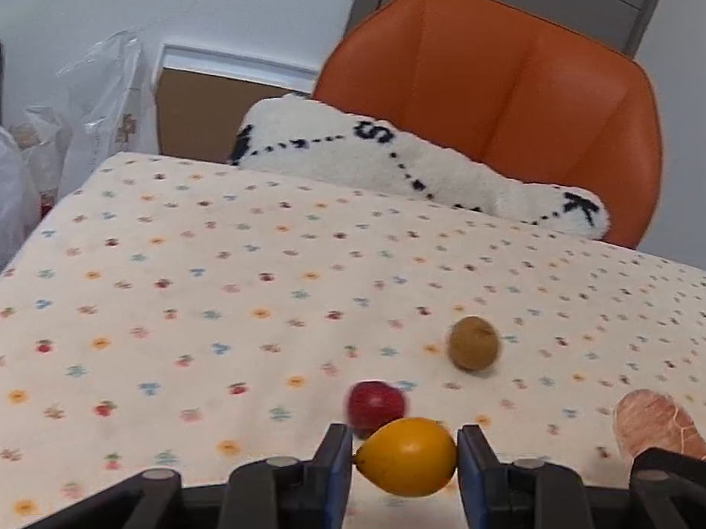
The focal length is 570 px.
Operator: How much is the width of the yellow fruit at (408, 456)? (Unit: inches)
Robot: 0.9
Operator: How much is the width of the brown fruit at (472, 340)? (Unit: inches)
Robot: 1.0
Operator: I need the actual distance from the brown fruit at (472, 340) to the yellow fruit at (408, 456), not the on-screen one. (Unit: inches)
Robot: 5.2
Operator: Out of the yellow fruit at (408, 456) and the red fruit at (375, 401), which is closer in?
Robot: yellow fruit
